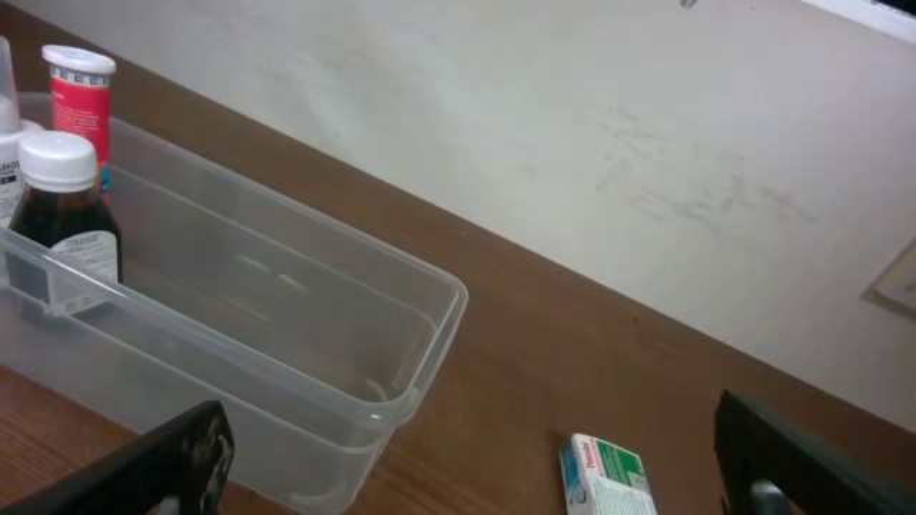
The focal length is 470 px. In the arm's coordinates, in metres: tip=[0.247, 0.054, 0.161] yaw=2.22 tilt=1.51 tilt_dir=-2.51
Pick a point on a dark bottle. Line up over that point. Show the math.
Dark bottle: at (62, 216)
Spot straight below the gripper: below the image
Error right in the image ~ -0.191 m
Error up in the image ~ 0.161 m
Image right, in the arm's axes = (cos(yaw), sin(yaw)) = (cos(2.22), sin(2.22)) = (-0.605, 0.797)
Image up, in the arm's axes = (-sin(yaw), cos(yaw)) = (-0.797, -0.605)
Move = error right * image right + error up * image up = -0.191 * (-0.605, 0.797) + 0.161 * (-0.797, -0.605) = (-0.013, -0.250) m
Target = tip + move = (0.247, 0.054) + (-0.013, -0.250) = (0.234, -0.196) m
Length of the move = sqrt((-0.013)**2 + (-0.250)**2) = 0.250 m
Lined up before moving (within 0.02 m)? 0.250 >= 0.02, so no
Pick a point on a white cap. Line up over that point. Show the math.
White cap: at (59, 165)
Spot straight below the gripper: below the image
Error right in the image ~ -0.196 m
Error up in the image ~ 0.168 m
Image right, in the arm's axes = (cos(yaw), sin(yaw)) = (cos(2.22), sin(2.22)) = (-0.605, 0.797)
Image up, in the arm's axes = (-sin(yaw), cos(yaw)) = (-0.797, -0.605)
Move = error right * image right + error up * image up = -0.196 * (-0.605, 0.797) + 0.168 * (-0.797, -0.605) = (-0.015, -0.258) m
Target = tip + move = (0.247, 0.054) + (-0.015, -0.258) = (0.232, -0.204) m
Length of the move = sqrt((-0.015)**2 + (-0.258)**2) = 0.258 m
Lined up before moving (within 0.02 m)? 0.258 >= 0.02, so no
